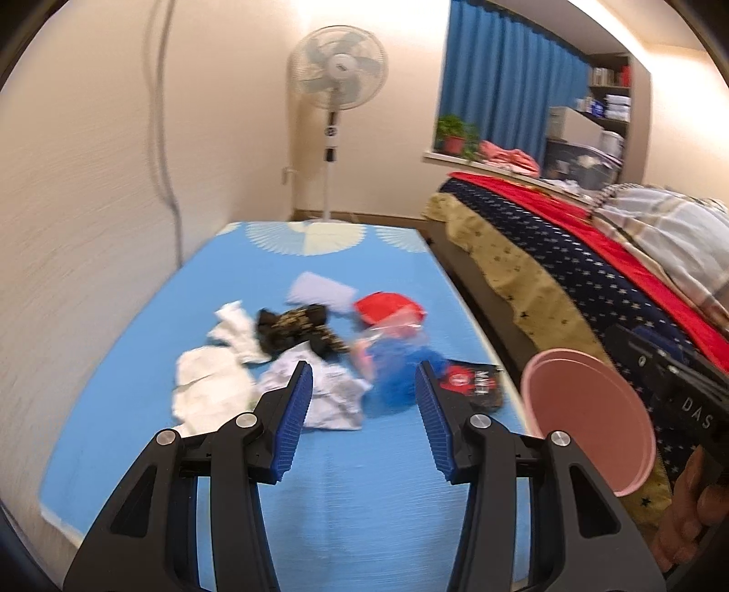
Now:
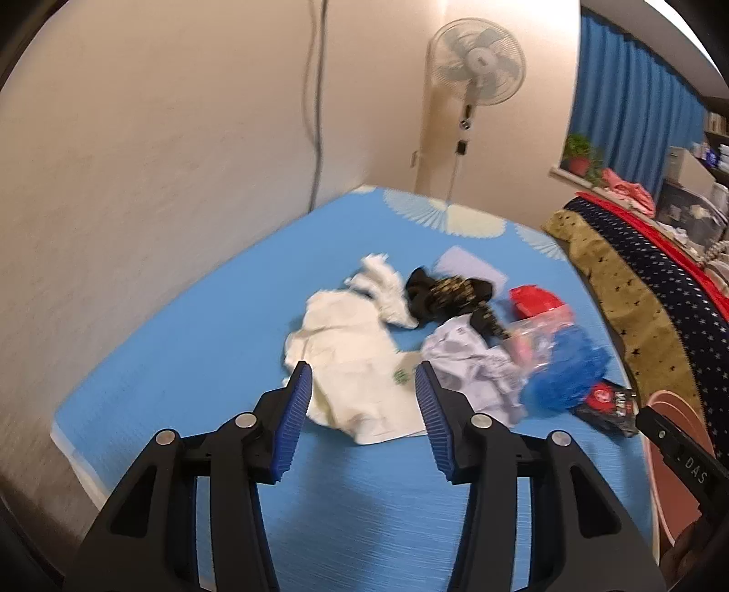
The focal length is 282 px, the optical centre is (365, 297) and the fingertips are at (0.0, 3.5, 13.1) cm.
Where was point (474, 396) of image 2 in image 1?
[313, 412]
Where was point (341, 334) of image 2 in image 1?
[208, 382]
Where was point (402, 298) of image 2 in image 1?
[254, 338]
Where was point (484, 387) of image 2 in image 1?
[319, 403]
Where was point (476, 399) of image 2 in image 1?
[313, 414]
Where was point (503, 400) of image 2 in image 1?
[341, 409]
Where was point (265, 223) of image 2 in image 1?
[141, 293]
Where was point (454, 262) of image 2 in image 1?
[303, 289]
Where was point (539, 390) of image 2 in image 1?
[382, 392]
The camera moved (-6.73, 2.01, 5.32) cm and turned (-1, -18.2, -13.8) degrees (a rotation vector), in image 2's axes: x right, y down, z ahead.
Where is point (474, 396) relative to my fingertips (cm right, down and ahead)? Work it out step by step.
In image 1: (313, 412)
Lens distortion: too large to triangulate
Depth by eye ≈ 16.8 cm
Right of the camera ≈ 7.3 cm
Down from the camera ≈ 6.6 cm
From the fingertips = (right, down, depth) − fingertips = (7.3, 6.6, 16.8) − (0.0, 3.5, 13.1) = (7.3, 3.1, 3.7) cm
Between the fingers? no
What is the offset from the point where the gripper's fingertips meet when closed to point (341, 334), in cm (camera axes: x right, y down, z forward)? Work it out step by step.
In image 1: (208, 382)
Lens distortion: too large to triangulate
Depth by eye ≈ 21.5 cm
Right of the camera = (x − centre x) × depth ÷ focal length = (341 − 365) × 21.5 ÷ 282 = -1.8 cm
Down from the camera = (y − centre y) × depth ÷ focal length = (334 − 297) × 21.5 ÷ 282 = 2.8 cm
From the fingertips = (right, down, depth) − fingertips = (-1.8, 2.8, 21.5) − (0.0, 3.5, 13.1) = (-1.8, -0.7, 8.4) cm
Between the fingers? no
